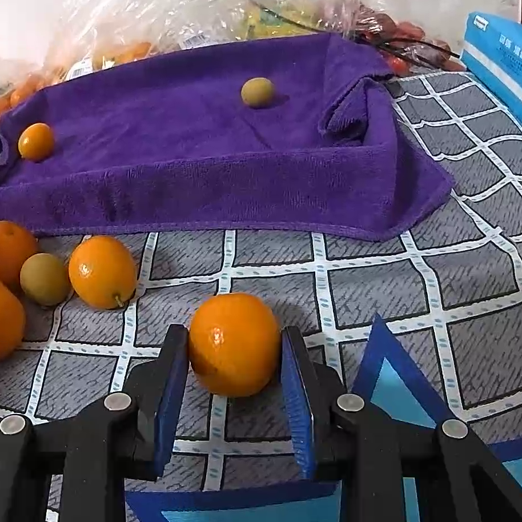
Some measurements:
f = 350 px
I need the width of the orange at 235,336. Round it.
3 cm
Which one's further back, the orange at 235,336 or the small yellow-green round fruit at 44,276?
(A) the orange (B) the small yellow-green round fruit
B
